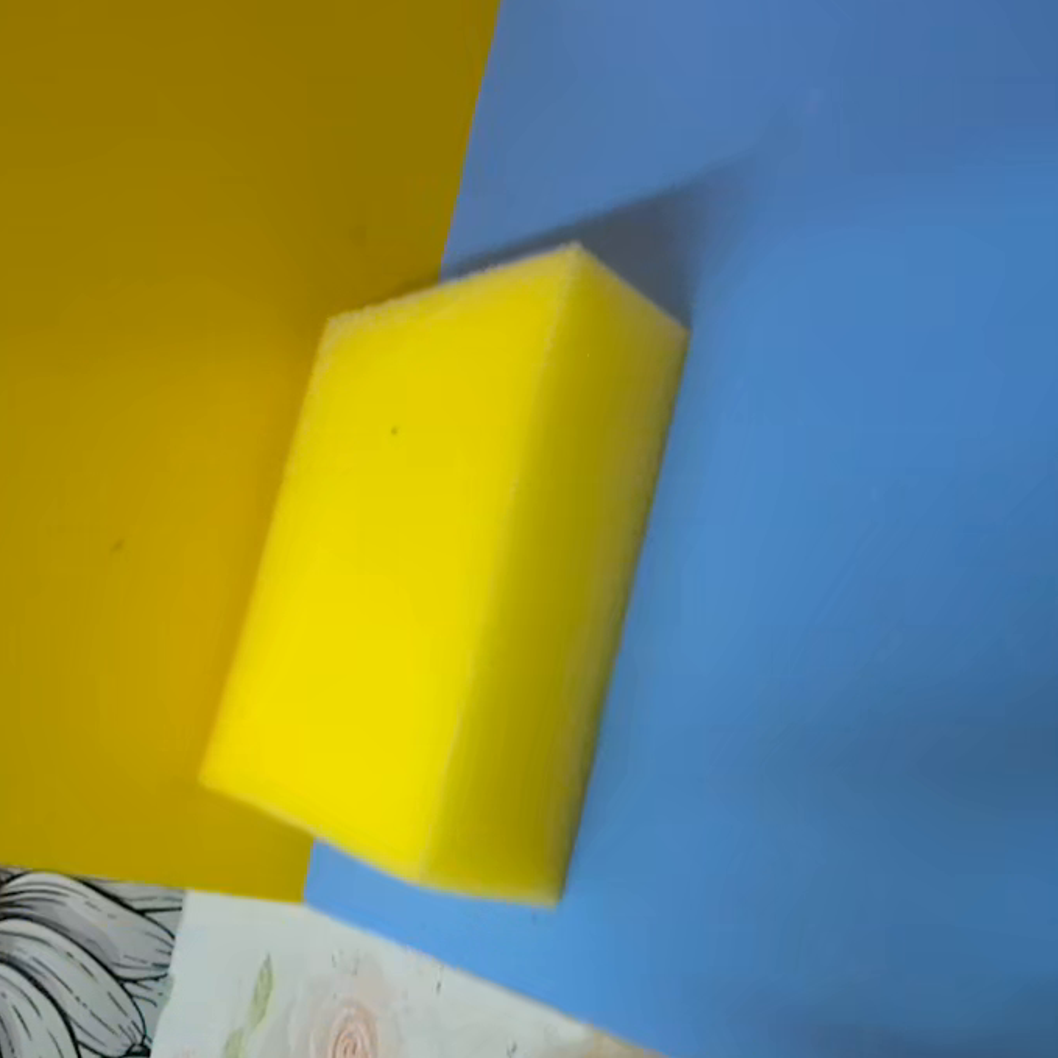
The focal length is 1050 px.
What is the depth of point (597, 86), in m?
0.195
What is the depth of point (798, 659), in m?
0.132
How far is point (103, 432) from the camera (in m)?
0.179
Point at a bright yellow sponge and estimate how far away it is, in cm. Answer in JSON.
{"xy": [416, 686], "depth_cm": 14.9}
